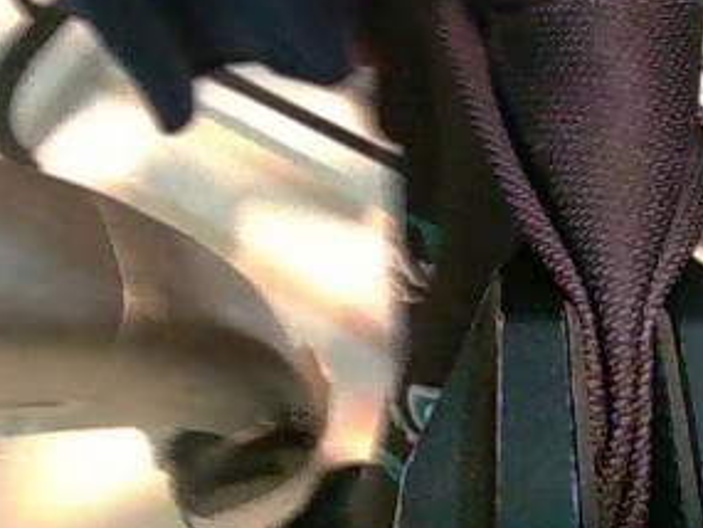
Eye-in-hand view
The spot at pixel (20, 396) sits 16.4 inches from the camera.
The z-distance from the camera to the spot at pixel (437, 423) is 3.2 inches.
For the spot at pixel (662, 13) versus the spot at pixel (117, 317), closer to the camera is the spot at pixel (662, 13).
